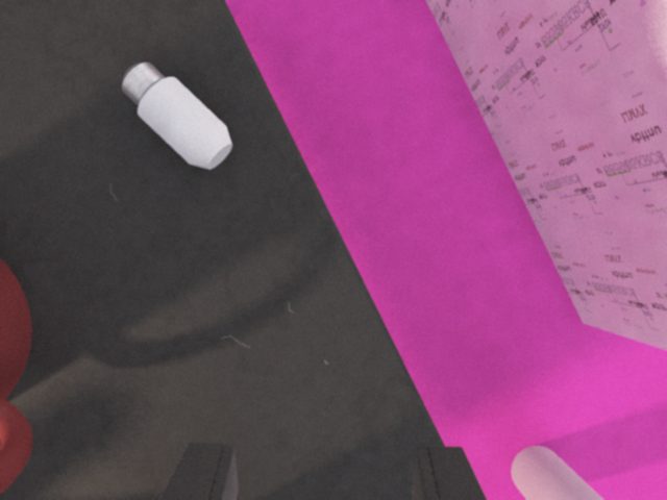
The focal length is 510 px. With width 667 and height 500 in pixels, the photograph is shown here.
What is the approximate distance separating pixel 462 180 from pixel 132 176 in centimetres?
74.5

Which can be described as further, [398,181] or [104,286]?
[398,181]

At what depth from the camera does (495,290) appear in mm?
895

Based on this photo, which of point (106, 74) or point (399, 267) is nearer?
point (106, 74)

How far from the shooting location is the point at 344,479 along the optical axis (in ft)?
0.734

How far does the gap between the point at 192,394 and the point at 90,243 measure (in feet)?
0.261

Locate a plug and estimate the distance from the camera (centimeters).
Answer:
(177, 116), 19.9 centimeters

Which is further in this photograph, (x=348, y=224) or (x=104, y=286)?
(x=348, y=224)

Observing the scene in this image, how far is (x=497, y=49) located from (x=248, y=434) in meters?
0.679

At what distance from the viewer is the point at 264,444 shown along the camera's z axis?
0.733 ft

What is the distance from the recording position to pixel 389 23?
2.907ft

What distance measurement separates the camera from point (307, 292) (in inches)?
8.75

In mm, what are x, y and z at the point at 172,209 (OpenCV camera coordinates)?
(-70, -17, 221)

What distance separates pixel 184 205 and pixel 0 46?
4.13 inches

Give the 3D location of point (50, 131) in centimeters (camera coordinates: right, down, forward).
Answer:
(-12.3, -5.1, 22.1)

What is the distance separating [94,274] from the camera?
8.73 inches

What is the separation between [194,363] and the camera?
0.730ft

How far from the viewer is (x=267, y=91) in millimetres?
222
